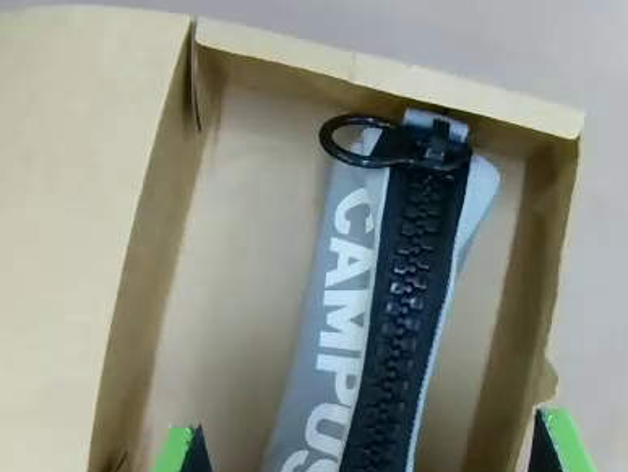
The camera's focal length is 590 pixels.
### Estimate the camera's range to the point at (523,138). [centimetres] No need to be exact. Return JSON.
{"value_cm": 25}

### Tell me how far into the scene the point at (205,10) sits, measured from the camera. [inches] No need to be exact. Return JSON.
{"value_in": 12}

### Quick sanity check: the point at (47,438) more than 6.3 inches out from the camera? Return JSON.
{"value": true}

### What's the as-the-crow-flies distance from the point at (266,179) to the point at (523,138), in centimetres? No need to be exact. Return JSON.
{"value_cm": 13}

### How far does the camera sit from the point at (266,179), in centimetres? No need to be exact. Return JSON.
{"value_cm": 31}

